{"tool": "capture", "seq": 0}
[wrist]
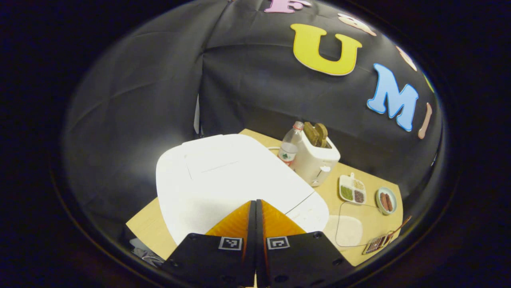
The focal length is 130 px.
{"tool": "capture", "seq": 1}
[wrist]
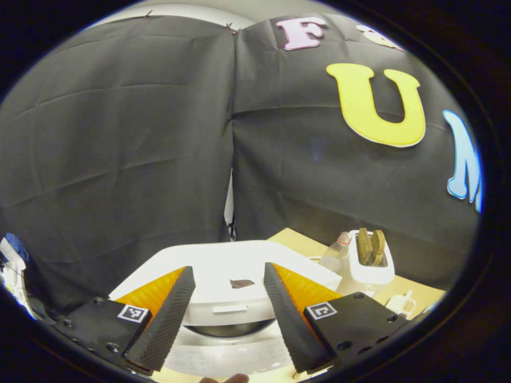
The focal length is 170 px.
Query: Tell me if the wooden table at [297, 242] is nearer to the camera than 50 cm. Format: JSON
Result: {"result": false}
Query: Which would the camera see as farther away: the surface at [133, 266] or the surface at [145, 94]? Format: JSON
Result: {"result": "surface at [133, 266]"}
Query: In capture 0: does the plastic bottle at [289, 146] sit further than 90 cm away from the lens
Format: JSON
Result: {"result": false}
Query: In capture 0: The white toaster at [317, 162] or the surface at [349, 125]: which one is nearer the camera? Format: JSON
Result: {"result": "white toaster at [317, 162]"}
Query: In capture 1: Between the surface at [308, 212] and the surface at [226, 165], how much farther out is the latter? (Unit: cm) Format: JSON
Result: {"result_cm": 14.2}
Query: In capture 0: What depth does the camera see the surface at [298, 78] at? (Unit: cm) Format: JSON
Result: {"result_cm": 48.2}
